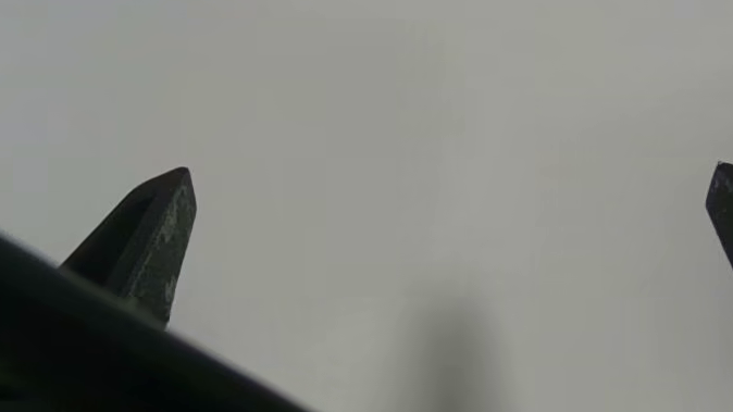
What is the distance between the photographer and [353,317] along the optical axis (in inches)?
8.54

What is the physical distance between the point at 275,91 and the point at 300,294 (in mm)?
88

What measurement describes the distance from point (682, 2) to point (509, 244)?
0.14 m

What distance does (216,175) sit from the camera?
0.25 metres

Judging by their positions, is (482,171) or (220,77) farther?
(220,77)

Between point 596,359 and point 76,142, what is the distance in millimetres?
201

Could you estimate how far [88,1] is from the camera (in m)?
0.31

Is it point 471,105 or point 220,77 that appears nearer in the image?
point 471,105

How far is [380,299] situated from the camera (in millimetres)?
219

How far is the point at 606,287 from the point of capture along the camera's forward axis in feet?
0.70

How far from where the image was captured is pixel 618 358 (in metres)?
0.20

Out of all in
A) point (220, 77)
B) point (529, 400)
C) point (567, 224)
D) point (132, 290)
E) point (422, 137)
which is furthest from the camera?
point (220, 77)

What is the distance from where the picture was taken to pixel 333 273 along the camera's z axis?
0.743ft

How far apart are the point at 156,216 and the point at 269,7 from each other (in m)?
0.21

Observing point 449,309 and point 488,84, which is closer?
point 449,309

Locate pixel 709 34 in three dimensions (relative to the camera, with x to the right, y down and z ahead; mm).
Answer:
(134, -67, 266)

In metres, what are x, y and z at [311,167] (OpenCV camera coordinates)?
(-0.019, -0.014, 0.251)

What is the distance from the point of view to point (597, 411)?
0.633 feet

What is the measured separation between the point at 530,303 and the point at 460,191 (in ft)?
0.15

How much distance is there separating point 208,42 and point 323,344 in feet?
0.47

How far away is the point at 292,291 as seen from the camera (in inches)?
8.82

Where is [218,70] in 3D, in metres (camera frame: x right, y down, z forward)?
(-0.059, -0.054, 0.283)

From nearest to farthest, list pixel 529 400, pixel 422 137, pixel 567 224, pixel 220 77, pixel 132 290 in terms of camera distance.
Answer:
pixel 132 290, pixel 529 400, pixel 567 224, pixel 422 137, pixel 220 77
